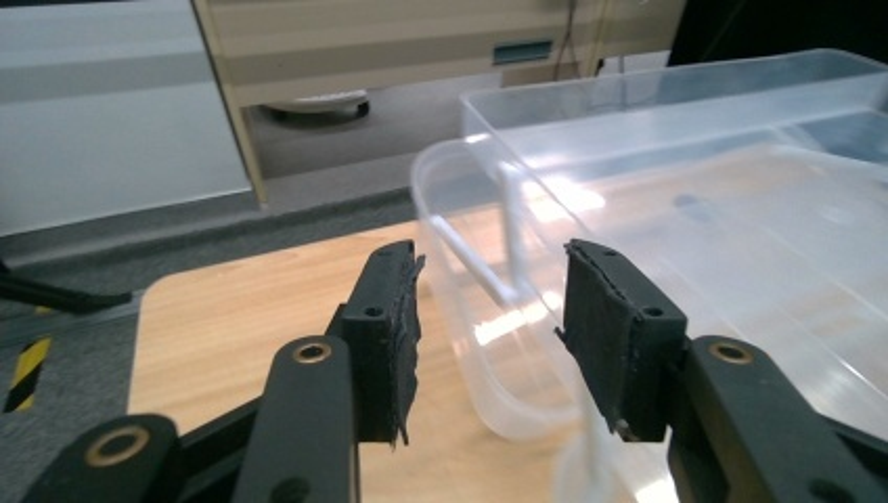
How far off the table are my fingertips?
around 0.214 m
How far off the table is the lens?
around 0.296 m
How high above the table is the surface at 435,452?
around 0.000 m
